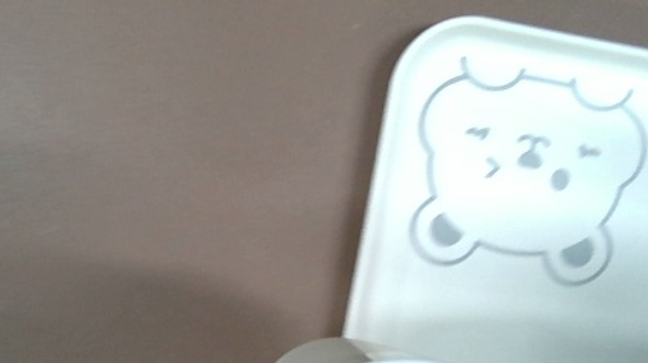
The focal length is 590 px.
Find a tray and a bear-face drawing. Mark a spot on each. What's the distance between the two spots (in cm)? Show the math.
Tray: pixel (562, 239), depth ≈ 26.4 cm
Bear-face drawing: pixel (534, 163), depth ≈ 25.9 cm
Difference across the image ≈ 3.6 cm
Depth difference = 26.4 - 25.9 = 0.5 cm
Total distance = √(difference across the image² + depth difference²) = √(3.6² + 0.5²) = 3.6 cm
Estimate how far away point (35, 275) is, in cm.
26.0
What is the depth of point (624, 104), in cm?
25.6
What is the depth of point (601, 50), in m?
0.250
